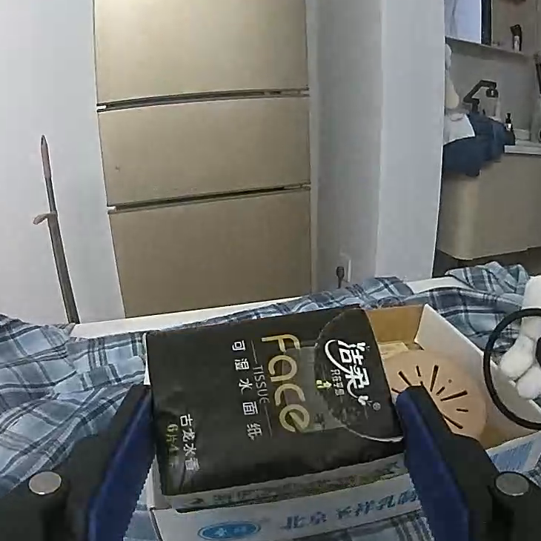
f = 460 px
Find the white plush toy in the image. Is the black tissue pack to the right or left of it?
left
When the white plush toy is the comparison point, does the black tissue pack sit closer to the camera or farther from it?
closer
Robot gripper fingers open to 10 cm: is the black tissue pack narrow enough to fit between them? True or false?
true
